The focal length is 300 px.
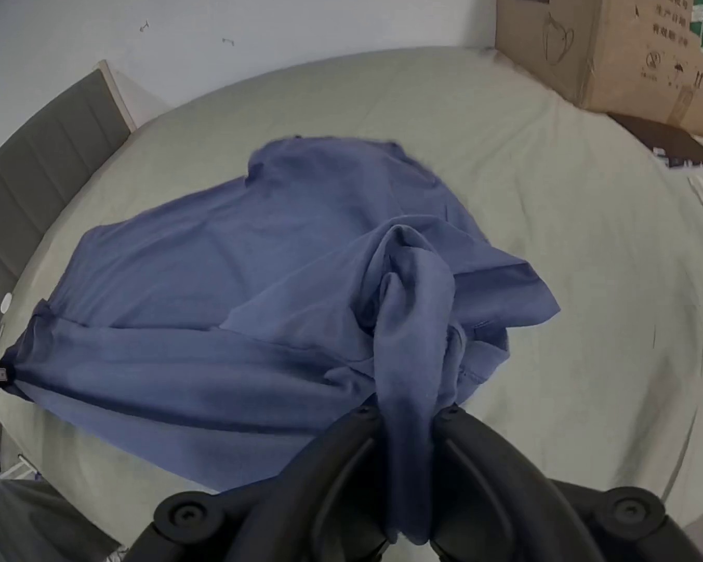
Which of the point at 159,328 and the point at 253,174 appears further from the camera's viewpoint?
the point at 253,174

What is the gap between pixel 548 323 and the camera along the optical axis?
0.18 meters

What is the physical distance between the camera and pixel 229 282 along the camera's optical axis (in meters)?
0.25

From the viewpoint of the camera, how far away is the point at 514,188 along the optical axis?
263 millimetres

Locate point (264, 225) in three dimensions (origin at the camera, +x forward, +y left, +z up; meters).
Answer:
(0.279, 0.086, 0.053)

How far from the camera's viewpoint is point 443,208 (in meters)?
0.25

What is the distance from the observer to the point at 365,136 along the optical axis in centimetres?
37.8

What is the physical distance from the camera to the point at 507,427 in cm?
14.7

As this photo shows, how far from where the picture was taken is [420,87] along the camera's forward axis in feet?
1.57

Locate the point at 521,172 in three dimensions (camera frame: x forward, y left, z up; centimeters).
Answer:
(27.6, -18.6, 12.3)

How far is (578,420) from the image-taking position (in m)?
0.13

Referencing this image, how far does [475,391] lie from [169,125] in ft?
3.42

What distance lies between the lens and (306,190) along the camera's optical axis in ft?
0.95

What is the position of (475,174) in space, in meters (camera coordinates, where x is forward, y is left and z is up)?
(0.287, -0.131, 0.117)

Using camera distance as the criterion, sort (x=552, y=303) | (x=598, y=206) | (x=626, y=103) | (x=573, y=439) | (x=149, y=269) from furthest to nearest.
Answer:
(x=626, y=103)
(x=149, y=269)
(x=598, y=206)
(x=552, y=303)
(x=573, y=439)

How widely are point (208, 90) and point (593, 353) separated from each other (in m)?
1.34

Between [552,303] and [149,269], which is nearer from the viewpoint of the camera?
[552,303]

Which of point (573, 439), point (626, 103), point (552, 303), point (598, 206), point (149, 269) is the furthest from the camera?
point (626, 103)

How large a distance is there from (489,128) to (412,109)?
132mm

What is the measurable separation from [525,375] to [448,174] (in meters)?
0.22

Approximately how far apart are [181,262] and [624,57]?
2.466 ft

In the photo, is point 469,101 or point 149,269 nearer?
point 149,269

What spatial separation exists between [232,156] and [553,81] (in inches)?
26.13
